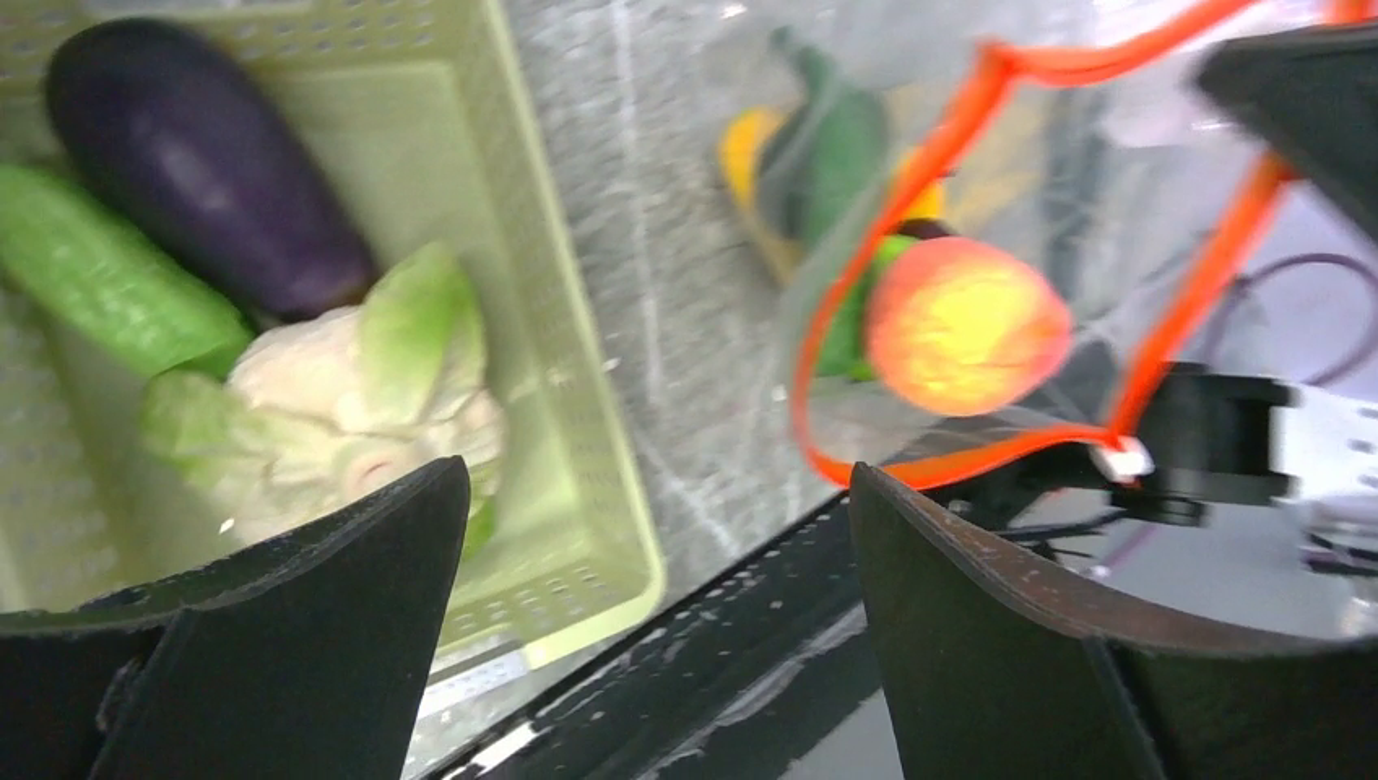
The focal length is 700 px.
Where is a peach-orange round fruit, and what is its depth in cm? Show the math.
Location: (966, 322)
Opposite edges: (874, 286), (1051, 374)
Span in the image = √((1051 - 874)² + (374 - 286)²) = 198 px
True span ≈ 6.7 cm
Distance = focal length · true span / span in the image = 700 · 6.7 / 198 = 23.7 cm
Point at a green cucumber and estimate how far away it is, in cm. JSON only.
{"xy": [106, 277], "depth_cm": 25.6}
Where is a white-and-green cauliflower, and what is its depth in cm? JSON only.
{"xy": [366, 398], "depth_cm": 25.9}
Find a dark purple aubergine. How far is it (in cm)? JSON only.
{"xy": [203, 163], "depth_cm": 25.6}
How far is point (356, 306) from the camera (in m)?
0.286
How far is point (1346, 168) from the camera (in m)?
0.175
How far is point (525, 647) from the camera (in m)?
0.278
